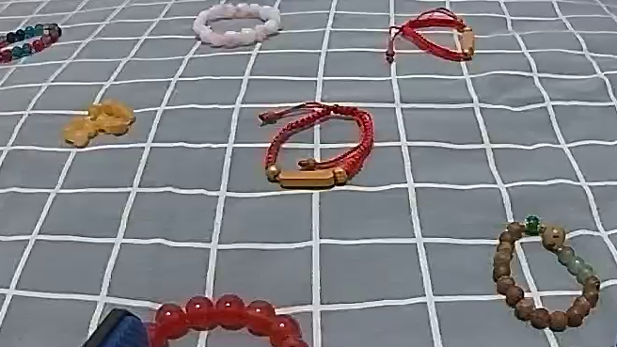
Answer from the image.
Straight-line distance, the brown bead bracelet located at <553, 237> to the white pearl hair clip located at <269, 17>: 0.29 m.
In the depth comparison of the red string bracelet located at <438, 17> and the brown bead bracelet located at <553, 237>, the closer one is the brown bead bracelet.
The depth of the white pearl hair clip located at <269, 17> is 0.45 m.
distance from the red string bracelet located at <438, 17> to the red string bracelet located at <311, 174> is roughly 0.21 m
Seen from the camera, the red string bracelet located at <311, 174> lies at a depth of 0.30 m.
